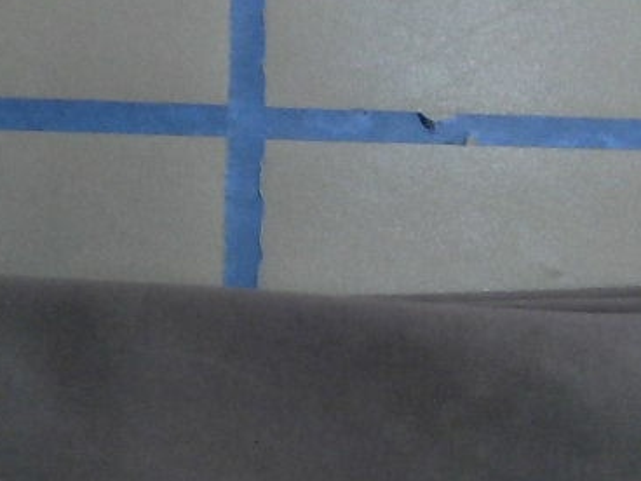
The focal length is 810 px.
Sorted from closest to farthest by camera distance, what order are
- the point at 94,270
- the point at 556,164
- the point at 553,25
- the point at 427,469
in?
the point at 427,469
the point at 94,270
the point at 556,164
the point at 553,25

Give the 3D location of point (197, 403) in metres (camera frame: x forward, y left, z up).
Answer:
(0.186, 0.029, -0.038)

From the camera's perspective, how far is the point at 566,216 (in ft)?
0.71

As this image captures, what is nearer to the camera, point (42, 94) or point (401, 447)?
point (401, 447)

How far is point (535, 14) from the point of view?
0.25 m

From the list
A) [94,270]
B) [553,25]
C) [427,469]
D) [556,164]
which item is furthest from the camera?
[553,25]

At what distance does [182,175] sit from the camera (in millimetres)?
212

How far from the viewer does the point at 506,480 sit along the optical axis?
179 millimetres

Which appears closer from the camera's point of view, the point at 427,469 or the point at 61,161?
the point at 427,469

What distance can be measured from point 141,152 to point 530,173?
0.10 m

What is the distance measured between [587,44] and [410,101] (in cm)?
6.0

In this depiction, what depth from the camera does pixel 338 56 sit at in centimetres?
23.2

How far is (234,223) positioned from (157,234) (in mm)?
20

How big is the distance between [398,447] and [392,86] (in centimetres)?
10.3

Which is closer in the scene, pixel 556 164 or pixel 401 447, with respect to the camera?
pixel 401 447

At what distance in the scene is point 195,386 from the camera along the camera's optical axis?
18.8 cm

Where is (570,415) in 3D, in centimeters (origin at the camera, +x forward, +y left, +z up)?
(18.4, -5.8, -4.1)

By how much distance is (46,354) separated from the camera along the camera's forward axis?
7.34 inches

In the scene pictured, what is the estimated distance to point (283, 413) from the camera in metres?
0.18

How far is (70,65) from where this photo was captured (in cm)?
22.3

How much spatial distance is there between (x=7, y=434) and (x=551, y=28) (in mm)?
187

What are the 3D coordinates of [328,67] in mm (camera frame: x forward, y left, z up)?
(230, -2, 49)
